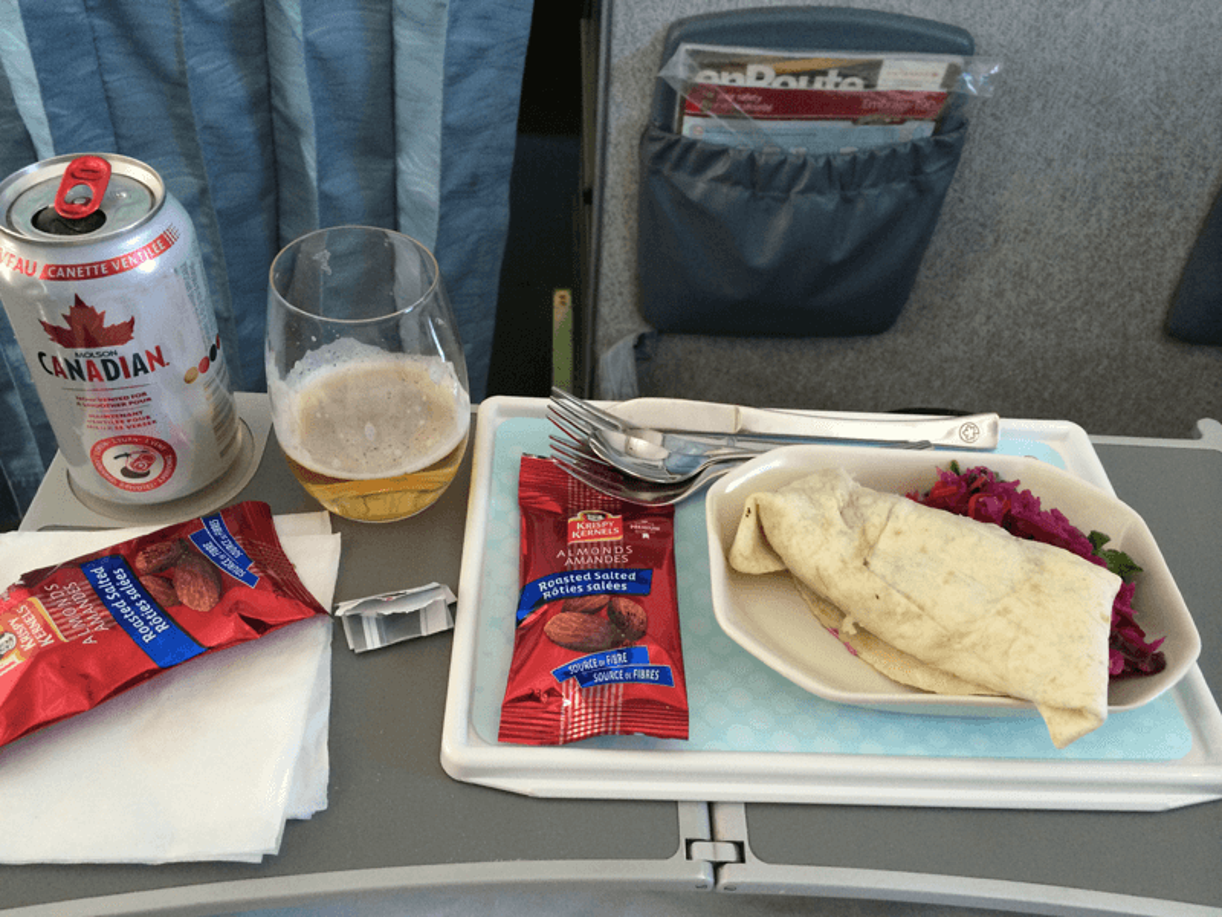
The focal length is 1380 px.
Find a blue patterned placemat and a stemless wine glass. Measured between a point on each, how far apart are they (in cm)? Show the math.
Blue patterned placemat: at (766, 693), depth ≈ 46.0 cm
Stemless wine glass: at (365, 373), depth ≈ 47.6 cm
Difference across the image ≈ 17.3 cm
Depth difference = 47.6 - 46.0 = 1.6 cm
Straight-line distance = √(difference across the image² + depth difference²) = √(17.3² + 1.6²) = 17.4 cm
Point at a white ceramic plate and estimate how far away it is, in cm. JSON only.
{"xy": [898, 469], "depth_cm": 49.3}
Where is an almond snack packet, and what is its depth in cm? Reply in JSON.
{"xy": [591, 618], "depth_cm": 46.4}
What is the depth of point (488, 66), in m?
0.66
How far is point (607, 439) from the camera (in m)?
0.52
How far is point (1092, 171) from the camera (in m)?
0.71
